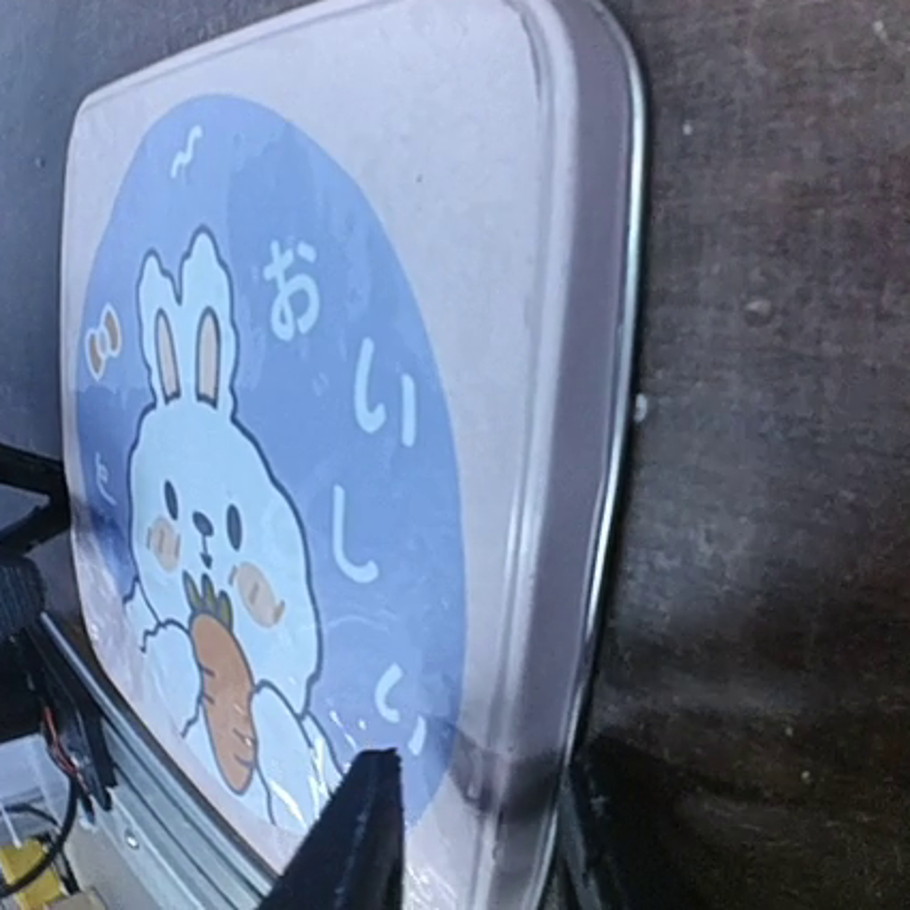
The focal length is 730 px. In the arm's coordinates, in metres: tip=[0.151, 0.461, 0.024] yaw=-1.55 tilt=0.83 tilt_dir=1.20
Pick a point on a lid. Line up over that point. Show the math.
Lid: pixel (350, 255)
Where the gripper would land: (478, 780)
Error right in the picture ≈ -0.022 m
Error up in the picture ≈ 0.072 m
Picture right, in the arm's axes = (cos(yaw), sin(yaw)) = (cos(-1.55), sin(-1.55)) = (0.021, -1.000)
Picture up, in the arm's axes = (-sin(yaw), cos(yaw)) = (1.000, 0.021)
Move = error right · picture right + error up · picture up = -0.022 · (0.021, -1.000) + 0.072 · (1.000, 0.021) = (0.072, 0.024) m
Target = tip + move = (0.151, 0.461) + (0.072, 0.024) = (0.223, 0.485) m
Distance to move = √(0.072² + 0.024²) = 0.076 m
Already lined up (within 0.02 m)? 0.076 ≥ 0.02, so no
